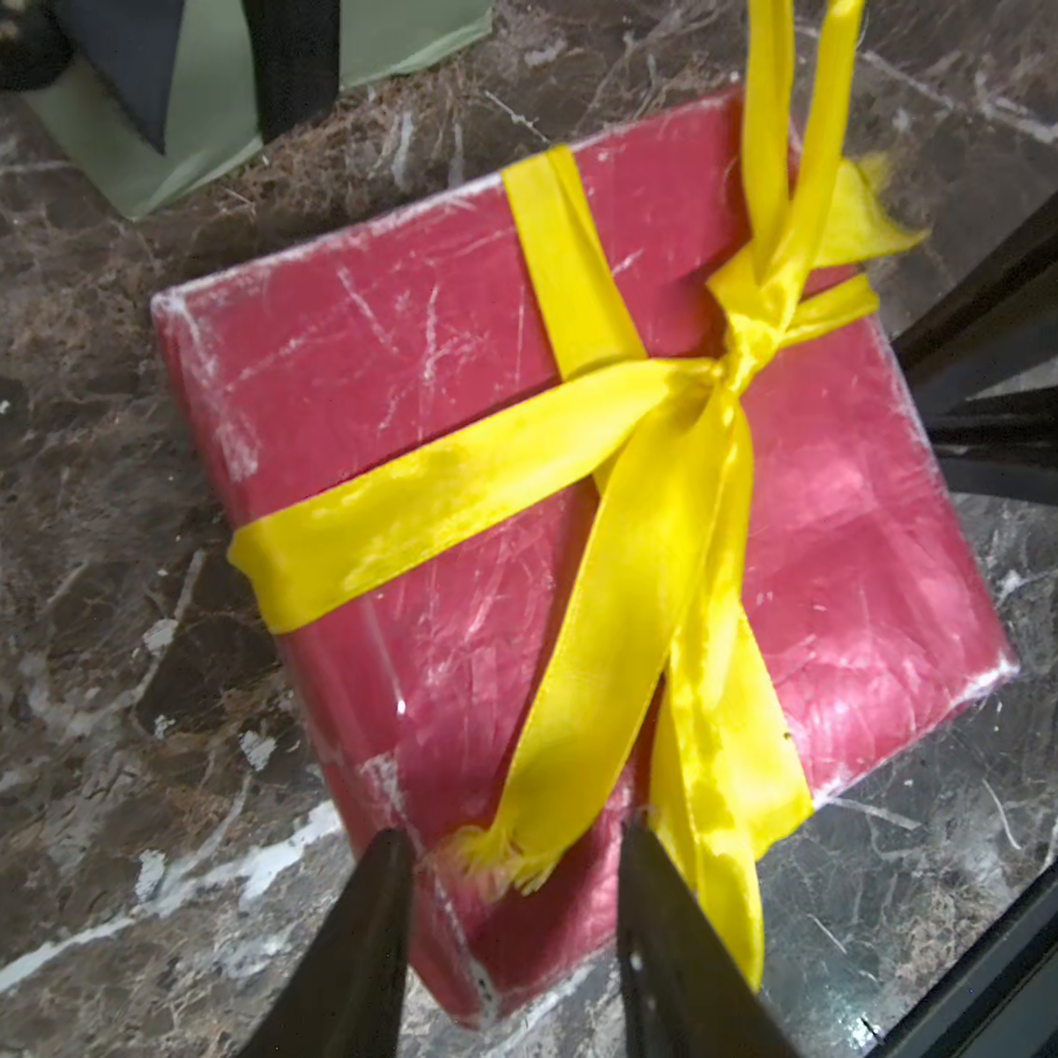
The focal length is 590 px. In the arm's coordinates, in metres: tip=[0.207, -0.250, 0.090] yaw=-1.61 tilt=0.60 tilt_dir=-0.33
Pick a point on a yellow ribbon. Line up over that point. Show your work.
Yellow ribbon: at (640, 424)
Where the gripper would land: (507, 851)
Offset right in the picture ≈ 0.024 m
Offset up in the picture ≈ 0.069 m
Picture right, in the arm's axes = (cos(yaw), sin(yaw)) = (cos(-1.61), sin(-1.61)) = (-0.039, -0.999)
Picture up, in the arm's axes = (-sin(yaw), cos(yaw)) = (0.999, -0.039)
Move = offset right × picture right + offset up × picture up = 0.024 × (-0.039, -0.999) + 0.069 × (0.999, -0.039) = (0.068, -0.027) m
New position = tip + move = (0.207, -0.250) + (0.068, -0.027) = (0.275, -0.277) m
Distance to move = √(0.068² + (-0.027)²) = 0.073 m
Lined up before the move (within 0.02 m)? 0.073 ≥ 0.02, so no
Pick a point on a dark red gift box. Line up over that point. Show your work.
Dark red gift box: at (346, 346)
Where the gripper would land: (507, 851)
Offset right in the picture ≈ -0.028 m
Offset up in the picture ≈ 0.080 m
Picture right, in the arm's axes = (cos(yaw), sin(yaw)) = (cos(-1.61), sin(-1.61)) = (-0.039, -0.999)
Picture up, in the arm's axes = (-sin(yaw), cos(yaw)) = (0.999, -0.039)
Move = offset right × picture right + offset up × picture up = -0.028 × (-0.039, -0.999) + 0.080 × (0.999, -0.039) = (0.081, 0.025) m
New position = tip + move = (0.207, -0.250) + (0.081, 0.025) = (0.288, -0.225) m
Distance to move = √(0.081² + 0.025²) = 0.085 m
Lined up before the move (within 0.02 m)? 0.085 ≥ 0.02, so no
